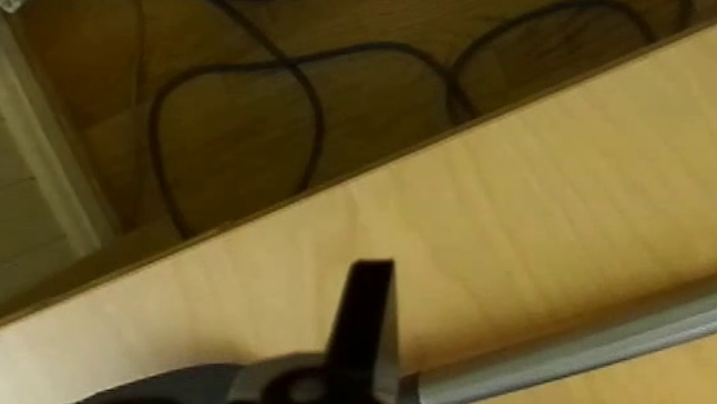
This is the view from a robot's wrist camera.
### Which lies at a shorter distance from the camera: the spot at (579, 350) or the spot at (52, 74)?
It looks like the spot at (579, 350) is nearer.

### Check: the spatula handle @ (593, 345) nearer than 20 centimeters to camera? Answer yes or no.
No.

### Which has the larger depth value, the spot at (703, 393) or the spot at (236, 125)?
Looks like the spot at (236, 125).

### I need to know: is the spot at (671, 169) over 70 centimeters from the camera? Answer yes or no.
No.

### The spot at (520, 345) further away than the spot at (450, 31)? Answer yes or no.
No.

